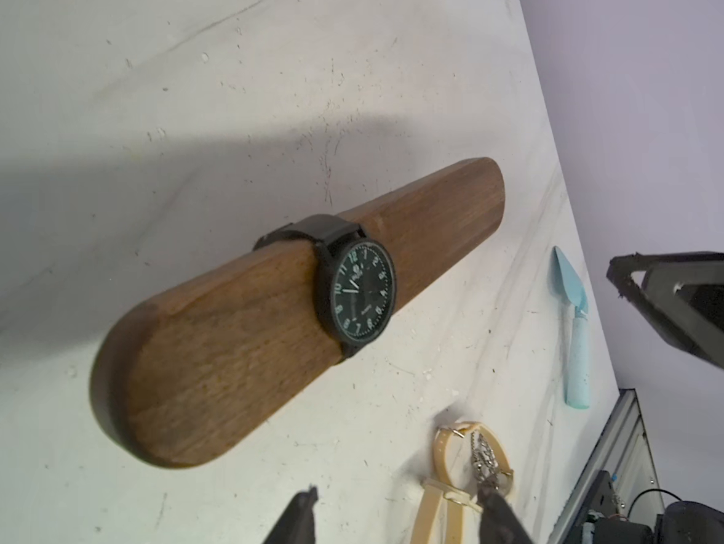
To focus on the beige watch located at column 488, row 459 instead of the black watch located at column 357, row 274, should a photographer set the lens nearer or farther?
Farther.

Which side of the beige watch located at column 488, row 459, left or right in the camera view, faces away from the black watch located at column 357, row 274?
Right.

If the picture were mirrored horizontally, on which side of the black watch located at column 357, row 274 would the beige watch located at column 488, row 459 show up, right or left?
Left.

